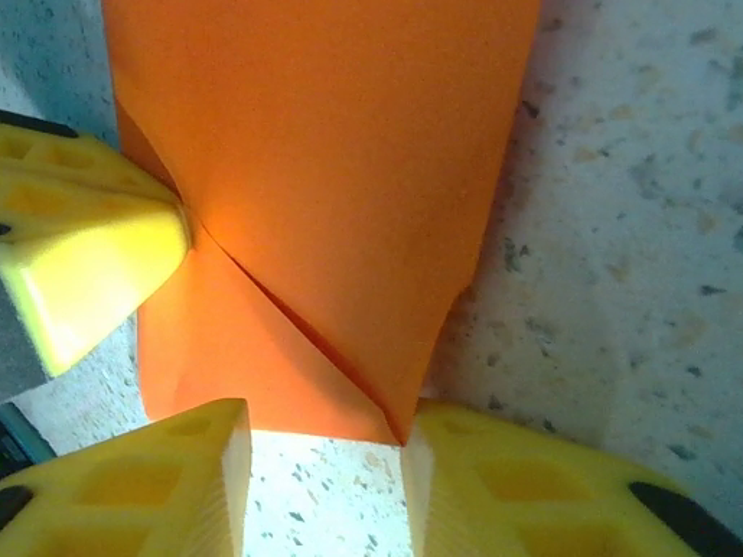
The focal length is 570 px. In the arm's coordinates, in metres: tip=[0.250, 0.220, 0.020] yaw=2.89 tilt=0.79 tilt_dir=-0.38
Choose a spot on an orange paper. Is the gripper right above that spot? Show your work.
Orange paper: pixel (319, 26)
Spot straight below the gripper: (359, 402)
Error right in the picture ≈ -0.007 m
Error up in the picture ≈ 0.062 m
Picture right, in the arm's axes = (cos(yaw), sin(yaw)) = (cos(2.89), sin(2.89)) = (-0.969, 0.249)
Picture up, in the arm's axes = (-sin(yaw), cos(yaw)) = (-0.249, -0.969)
Move = error right × picture right + error up × picture up = -0.007 × (-0.969, 0.249) + 0.062 × (-0.249, -0.969) = (-0.009, -0.062) m
Goal = tip + move = (0.250, 0.220) + (-0.009, -0.062) = (0.241, 0.158) m
Distance to move = √((-0.009)² + (-0.062)²) = 0.063 m
Lined up (within 0.02 m)? 0.063 ≥ 0.02, so no
